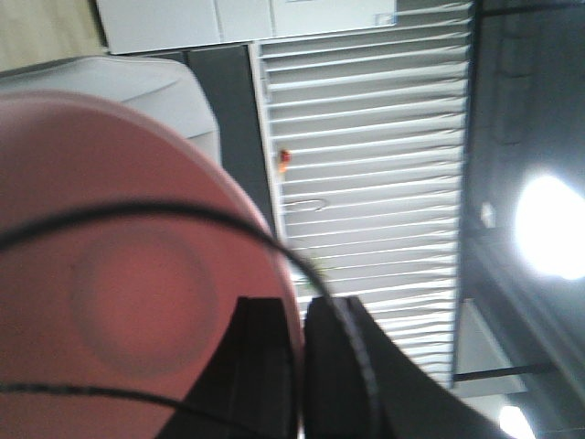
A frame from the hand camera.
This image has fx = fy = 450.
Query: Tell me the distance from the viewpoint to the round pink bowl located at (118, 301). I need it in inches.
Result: roughly 7 inches
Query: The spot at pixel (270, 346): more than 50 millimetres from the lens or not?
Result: yes
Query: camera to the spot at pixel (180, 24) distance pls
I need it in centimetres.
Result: roughly 286 centimetres
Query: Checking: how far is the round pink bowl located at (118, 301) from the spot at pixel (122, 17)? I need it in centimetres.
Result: roughly 311 centimetres
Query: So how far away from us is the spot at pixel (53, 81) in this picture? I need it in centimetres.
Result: roughly 83 centimetres
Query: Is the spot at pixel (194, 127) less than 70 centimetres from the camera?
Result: no
